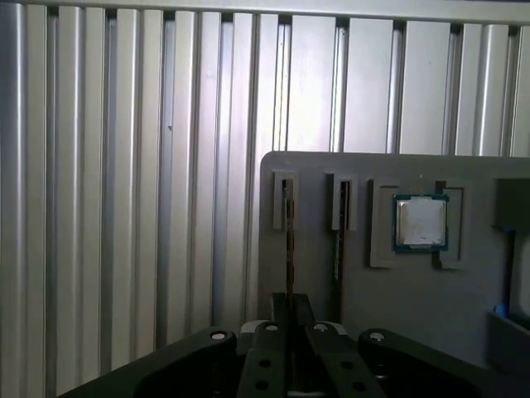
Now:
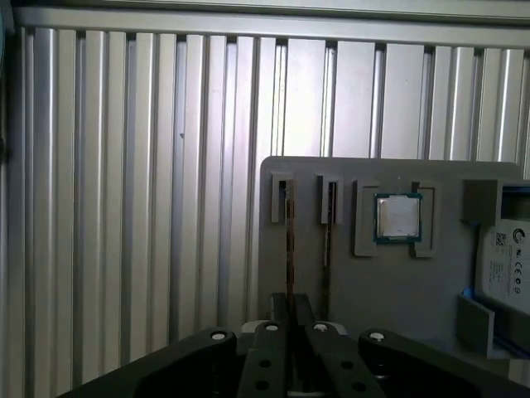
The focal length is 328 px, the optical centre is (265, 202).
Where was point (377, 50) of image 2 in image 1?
[395, 29]
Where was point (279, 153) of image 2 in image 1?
[282, 147]
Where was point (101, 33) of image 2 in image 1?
[76, 9]
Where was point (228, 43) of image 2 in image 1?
[223, 21]
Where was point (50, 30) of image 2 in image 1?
[18, 5]
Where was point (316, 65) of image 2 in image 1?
[325, 46]
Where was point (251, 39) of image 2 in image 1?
[249, 16]
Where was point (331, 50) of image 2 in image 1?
[342, 30]
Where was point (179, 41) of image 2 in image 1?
[167, 19]
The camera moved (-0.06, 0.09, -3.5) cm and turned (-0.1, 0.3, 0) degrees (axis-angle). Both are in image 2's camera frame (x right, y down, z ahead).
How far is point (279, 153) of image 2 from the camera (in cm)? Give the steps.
Match in image 1: (282, 147)
Lens distortion: small
Without the rotation = (282, 147) rotated by (0.1, -0.3, 0) degrees = (280, 146)
Parallax in y = 146 - 153 = -7 px, too small to triangulate
Depth: about 25.9 cm
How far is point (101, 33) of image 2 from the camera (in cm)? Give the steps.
Match in image 1: (76, 9)
Lens distortion: small
Without the rotation = (76, 9) rotated by (0.1, -0.3, 0) degrees = (74, 8)
Parallax in x = 74 - 101 = -27 px
Pixels from centre = 74 - 265 = -191 px
Depth = (focal length * move right - pixels from centre * move ahead) / parallax = (328 * (-0.06) - (-191) * (-3.5)) / (-27) = (-19.68 - 668.5) / (-27) = -688.18 / (-27) = 25.5 cm
